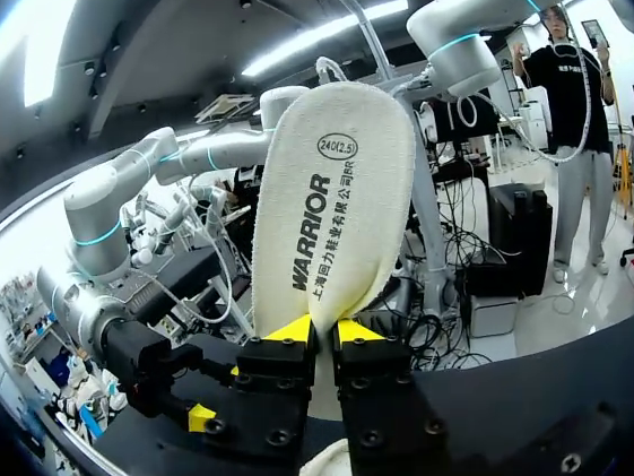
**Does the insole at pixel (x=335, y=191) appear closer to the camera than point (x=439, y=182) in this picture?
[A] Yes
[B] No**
A

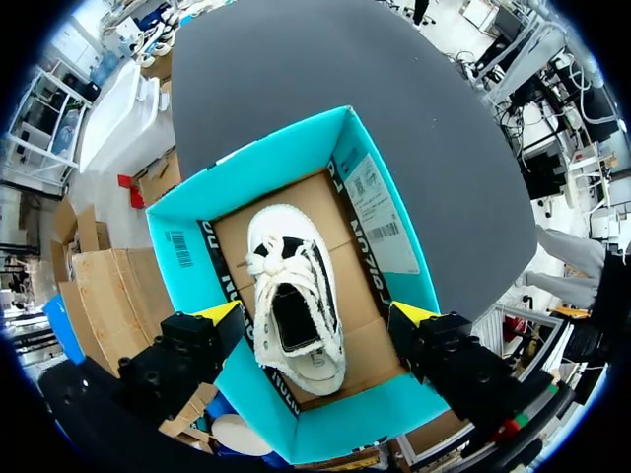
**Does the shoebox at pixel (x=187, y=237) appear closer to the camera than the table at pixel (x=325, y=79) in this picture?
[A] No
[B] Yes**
B

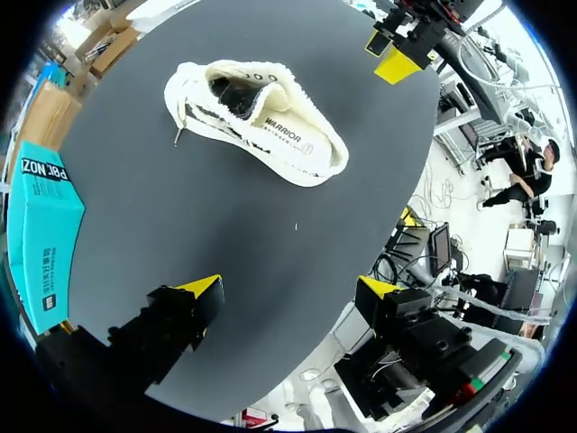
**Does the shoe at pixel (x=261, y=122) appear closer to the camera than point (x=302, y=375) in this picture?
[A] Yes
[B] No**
A

